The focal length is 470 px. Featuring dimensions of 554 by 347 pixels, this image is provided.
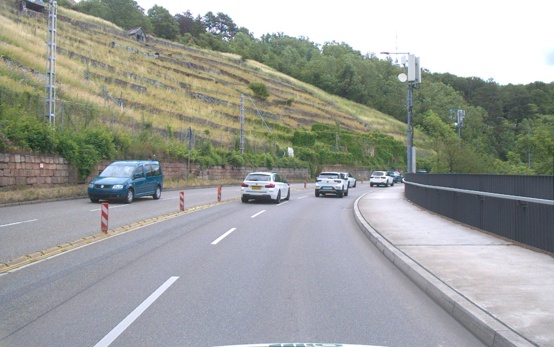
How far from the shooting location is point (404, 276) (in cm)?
724

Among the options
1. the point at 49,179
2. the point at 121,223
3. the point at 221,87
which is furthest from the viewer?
the point at 221,87

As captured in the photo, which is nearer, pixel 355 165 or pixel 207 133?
pixel 207 133

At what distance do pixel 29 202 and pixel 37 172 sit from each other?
2.12 metres

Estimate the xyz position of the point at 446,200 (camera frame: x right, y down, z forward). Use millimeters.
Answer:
(5152, 889, 14578)

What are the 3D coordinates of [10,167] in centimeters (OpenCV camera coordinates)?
(-1040, -10, 1790)

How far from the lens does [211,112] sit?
5799cm

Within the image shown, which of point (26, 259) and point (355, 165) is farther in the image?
point (355, 165)

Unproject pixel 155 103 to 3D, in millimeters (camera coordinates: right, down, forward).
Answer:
(-13952, -7066, 51720)

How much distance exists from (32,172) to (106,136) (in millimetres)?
5879

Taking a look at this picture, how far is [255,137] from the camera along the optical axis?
201 ft

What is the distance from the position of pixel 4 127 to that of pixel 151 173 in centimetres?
639

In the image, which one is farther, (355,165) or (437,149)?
(355,165)

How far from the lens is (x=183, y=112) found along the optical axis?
51.9 metres

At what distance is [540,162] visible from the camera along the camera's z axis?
13247 mm

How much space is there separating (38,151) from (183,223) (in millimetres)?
9853

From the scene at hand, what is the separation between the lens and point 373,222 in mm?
13292

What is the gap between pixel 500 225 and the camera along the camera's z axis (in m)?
10.2

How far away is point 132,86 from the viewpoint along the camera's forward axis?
5343cm

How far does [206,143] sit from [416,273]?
3451 cm

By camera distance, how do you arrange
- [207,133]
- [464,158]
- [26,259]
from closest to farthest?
1. [26,259]
2. [207,133]
3. [464,158]

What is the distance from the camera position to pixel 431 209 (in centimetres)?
1675

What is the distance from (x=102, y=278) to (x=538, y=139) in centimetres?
1154
